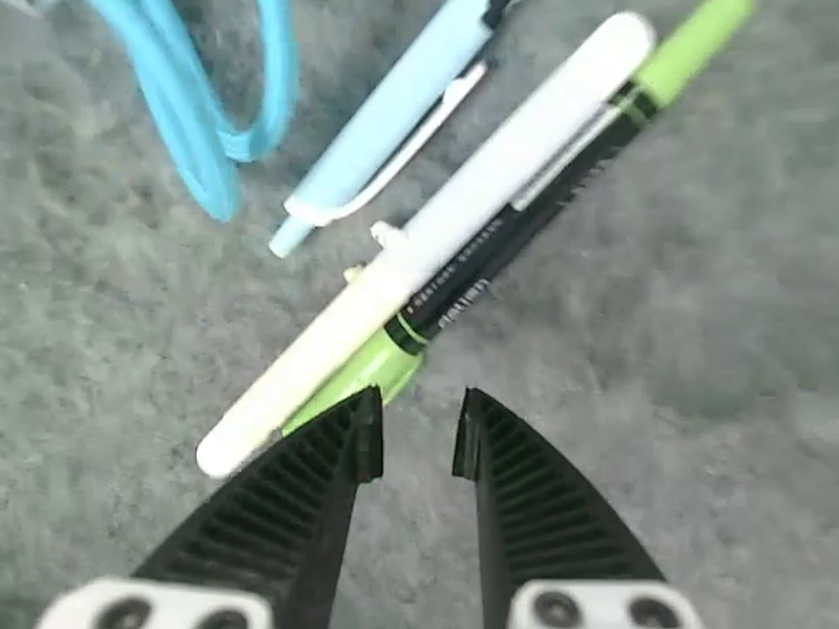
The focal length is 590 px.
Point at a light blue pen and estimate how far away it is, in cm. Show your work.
Position in the image: (395, 125)
Edges: (364, 102), (419, 146)
Apparent size = sqrt((419 - 364)^2 + (146 - 102)^2) = 70 px
Actual size: about 1.5 cm
Depth = focal length * actual size / apparent size = 590 * 1.5 / 70 = 12.6 cm
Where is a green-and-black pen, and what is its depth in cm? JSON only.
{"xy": [564, 163], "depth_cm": 12.4}
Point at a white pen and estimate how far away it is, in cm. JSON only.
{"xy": [446, 229], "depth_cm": 12.8}
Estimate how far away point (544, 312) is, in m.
0.144
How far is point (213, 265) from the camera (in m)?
0.140
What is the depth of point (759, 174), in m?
0.134
